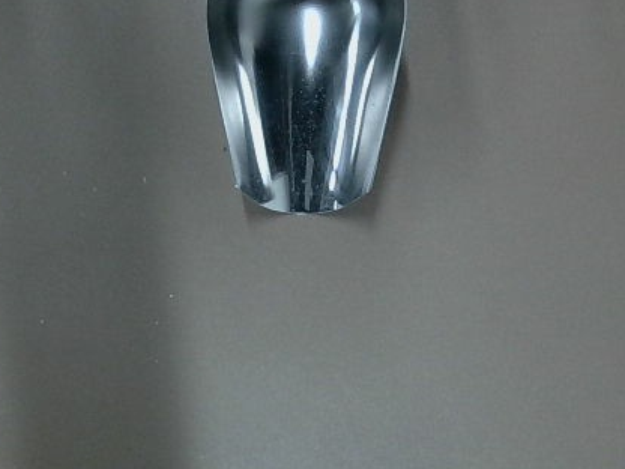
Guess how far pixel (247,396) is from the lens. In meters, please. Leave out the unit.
0.371
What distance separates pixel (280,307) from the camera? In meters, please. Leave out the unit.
0.370
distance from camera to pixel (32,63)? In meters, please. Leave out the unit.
0.364
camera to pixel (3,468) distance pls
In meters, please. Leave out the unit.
0.369
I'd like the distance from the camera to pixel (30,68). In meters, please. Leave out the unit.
0.364
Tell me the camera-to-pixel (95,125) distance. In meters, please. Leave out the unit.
0.366
